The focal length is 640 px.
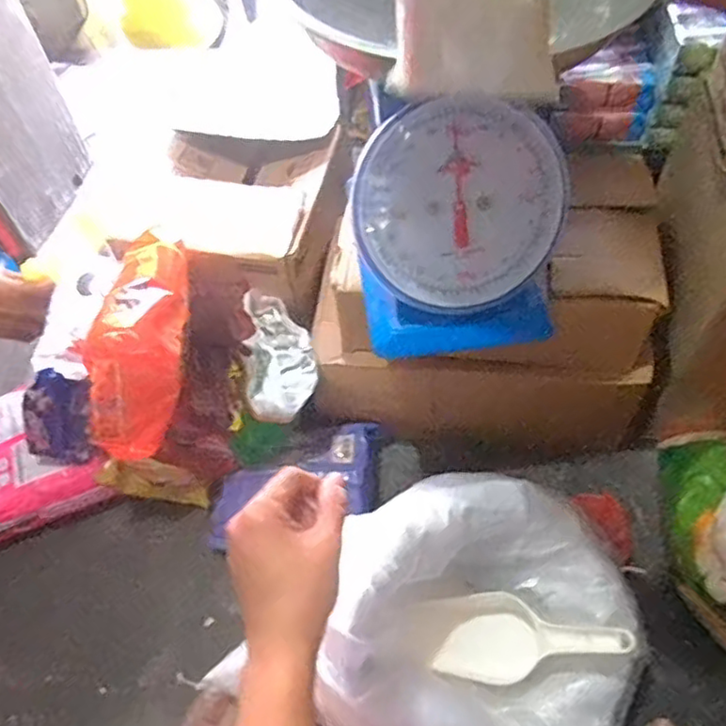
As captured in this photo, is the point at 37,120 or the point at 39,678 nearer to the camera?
the point at 39,678

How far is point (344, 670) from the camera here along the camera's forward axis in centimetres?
53.6

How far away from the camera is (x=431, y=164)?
0.614 meters

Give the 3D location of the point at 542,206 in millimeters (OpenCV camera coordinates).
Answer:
(180, -158, 646)

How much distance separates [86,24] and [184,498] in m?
1.816

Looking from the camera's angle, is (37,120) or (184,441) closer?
(184,441)

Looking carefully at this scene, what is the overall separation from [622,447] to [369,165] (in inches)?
21.55

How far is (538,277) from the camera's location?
693 millimetres

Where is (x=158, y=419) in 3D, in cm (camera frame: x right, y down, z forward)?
(-24.4, 6.8, 76.8)

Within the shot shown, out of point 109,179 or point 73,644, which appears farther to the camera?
point 109,179

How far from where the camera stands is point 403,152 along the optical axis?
1.982ft

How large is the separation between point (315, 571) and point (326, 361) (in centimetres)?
48.6

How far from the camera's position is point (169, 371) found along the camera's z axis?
0.719 meters

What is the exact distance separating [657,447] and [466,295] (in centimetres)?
40.9

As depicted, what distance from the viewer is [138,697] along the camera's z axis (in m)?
0.770

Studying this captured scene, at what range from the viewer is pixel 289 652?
1.129 ft

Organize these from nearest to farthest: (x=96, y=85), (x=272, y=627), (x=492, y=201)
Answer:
(x=272, y=627) < (x=492, y=201) < (x=96, y=85)

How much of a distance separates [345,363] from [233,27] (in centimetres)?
176.3

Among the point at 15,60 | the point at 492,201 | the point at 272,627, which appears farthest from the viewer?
the point at 15,60

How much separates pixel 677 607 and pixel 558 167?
20.63 inches

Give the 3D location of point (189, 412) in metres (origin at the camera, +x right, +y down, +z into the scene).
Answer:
(-0.228, 0.065, 0.842)

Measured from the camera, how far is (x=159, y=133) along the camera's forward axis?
1.383m

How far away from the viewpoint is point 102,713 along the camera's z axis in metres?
0.765
